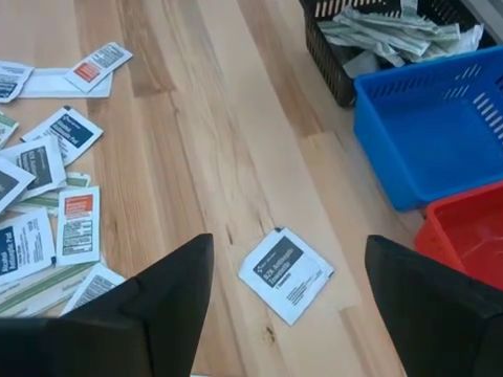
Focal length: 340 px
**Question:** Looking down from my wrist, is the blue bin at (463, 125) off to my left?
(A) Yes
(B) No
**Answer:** (B)

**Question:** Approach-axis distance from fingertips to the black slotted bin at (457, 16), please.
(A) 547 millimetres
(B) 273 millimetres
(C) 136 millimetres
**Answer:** (B)

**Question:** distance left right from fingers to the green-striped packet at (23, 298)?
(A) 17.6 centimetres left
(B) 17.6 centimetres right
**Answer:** (A)

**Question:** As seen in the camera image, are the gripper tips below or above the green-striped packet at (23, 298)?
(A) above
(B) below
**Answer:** (A)

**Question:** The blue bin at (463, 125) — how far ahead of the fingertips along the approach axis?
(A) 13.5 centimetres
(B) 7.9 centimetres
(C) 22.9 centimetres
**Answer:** (C)

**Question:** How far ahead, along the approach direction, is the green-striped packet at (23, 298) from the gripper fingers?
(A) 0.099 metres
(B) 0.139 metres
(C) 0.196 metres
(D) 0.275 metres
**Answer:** (A)

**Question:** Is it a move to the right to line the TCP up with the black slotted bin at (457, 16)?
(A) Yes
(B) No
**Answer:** (A)

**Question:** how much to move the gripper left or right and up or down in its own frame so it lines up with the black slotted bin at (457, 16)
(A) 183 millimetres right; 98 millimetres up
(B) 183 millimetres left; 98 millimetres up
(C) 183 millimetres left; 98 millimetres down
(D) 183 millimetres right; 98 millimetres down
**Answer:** (A)

